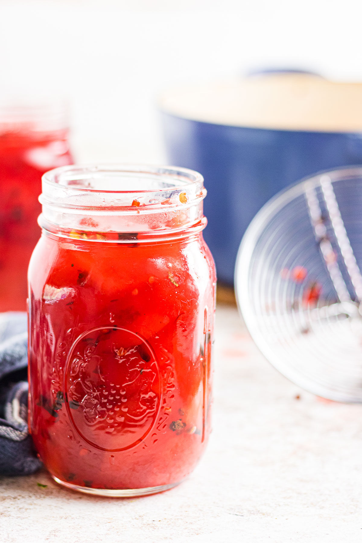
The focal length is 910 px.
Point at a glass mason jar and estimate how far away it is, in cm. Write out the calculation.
Location: (120, 329)
Endpoints: (118, 494), (123, 169)
Apparent size = √((123 - 118)² + (494 - 169)²) = 325 px
Actual size ≈ 13.6 cm
Distance = focal length × actual size / apparent size = 910 × 13.6 / 325 = 38.1 cm
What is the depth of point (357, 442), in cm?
44.5
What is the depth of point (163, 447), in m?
0.38
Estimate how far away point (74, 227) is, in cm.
37.7
